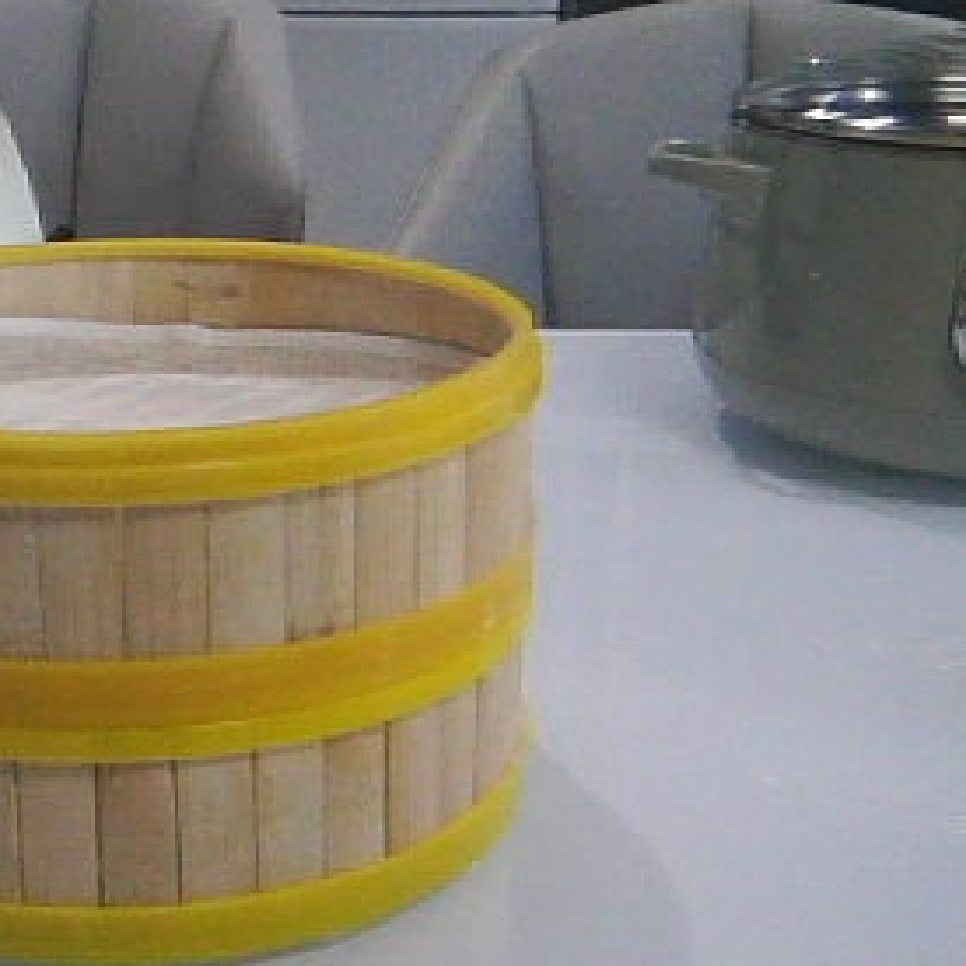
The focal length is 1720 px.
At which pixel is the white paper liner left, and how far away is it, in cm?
(12, 369), 54.1 cm
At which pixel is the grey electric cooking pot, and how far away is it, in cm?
(876, 309), 66.8 cm
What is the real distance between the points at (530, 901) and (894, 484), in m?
0.356
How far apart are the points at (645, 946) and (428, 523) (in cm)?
11.6
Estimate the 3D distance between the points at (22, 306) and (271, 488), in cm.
21.2
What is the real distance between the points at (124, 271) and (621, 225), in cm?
61.3
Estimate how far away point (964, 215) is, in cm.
64.1
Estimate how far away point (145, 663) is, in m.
0.375
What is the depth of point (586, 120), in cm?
109.0
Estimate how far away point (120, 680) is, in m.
0.376
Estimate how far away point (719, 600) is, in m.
0.608
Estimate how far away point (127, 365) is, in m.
0.553
